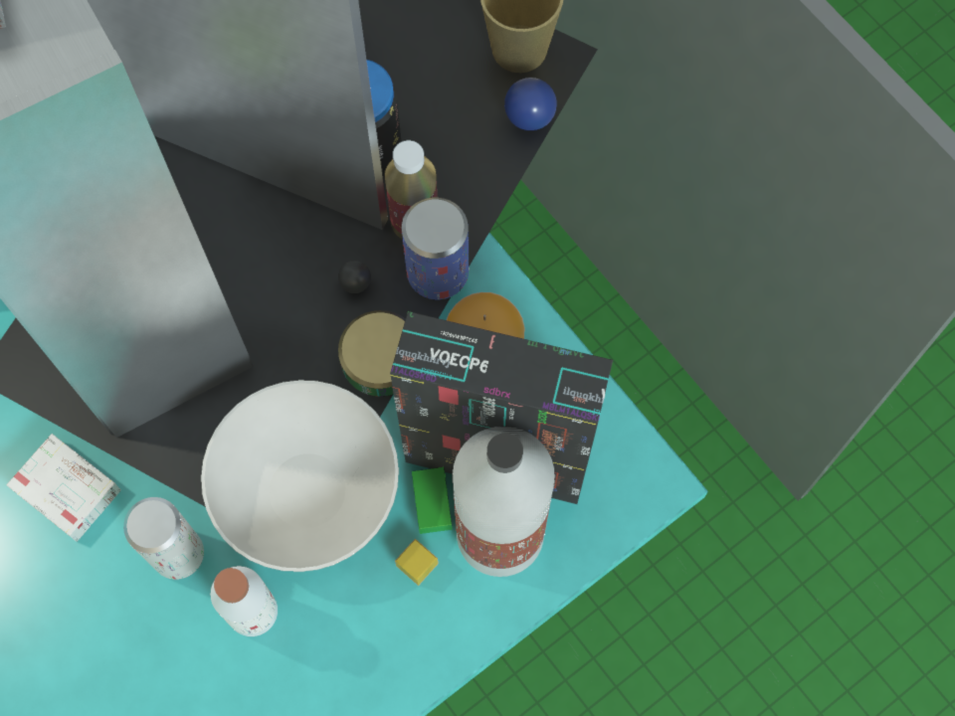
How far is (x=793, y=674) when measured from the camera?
2.348 m

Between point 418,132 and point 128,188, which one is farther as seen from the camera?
point 418,132

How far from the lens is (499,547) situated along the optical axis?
55.37 inches

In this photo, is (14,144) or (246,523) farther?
(246,523)

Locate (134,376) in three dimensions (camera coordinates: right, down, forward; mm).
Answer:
(-328, 18, 1473)

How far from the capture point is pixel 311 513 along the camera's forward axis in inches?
61.20

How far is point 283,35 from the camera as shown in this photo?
4.380ft

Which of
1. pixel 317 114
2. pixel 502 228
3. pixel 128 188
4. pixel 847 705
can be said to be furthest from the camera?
pixel 502 228

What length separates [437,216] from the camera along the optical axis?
5.027 ft

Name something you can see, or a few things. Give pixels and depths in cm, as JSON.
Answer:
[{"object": "bottle", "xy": [244, 601], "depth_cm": 140.9}]

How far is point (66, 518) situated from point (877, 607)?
53.34 inches

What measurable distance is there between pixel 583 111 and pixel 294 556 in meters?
0.920

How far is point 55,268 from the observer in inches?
47.71

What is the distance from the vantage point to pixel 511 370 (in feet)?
4.272

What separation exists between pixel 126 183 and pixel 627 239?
129.8cm

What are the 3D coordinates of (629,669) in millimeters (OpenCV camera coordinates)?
(232, 476, 2351)

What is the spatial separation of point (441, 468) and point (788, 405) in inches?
32.35

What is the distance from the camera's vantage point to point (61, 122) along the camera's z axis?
1041 mm
